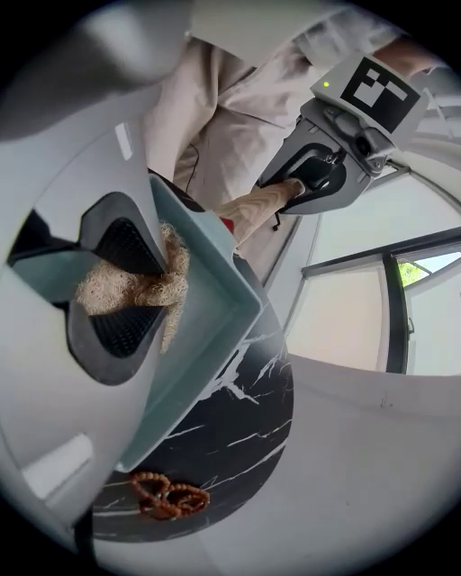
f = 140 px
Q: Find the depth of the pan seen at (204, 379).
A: ~10.2 centimeters.
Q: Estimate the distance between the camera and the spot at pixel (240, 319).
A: ~13.1 centimeters.
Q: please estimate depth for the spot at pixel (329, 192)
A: ~11.1 centimeters.
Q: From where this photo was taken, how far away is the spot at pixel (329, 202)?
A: ~11.9 centimeters.
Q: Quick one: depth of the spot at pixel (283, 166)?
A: ~11.7 centimeters.
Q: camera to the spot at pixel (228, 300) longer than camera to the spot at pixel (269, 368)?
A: No.
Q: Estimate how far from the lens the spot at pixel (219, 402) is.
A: ~12.6 centimeters.
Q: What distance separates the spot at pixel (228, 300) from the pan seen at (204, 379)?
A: ~7.9 centimeters.
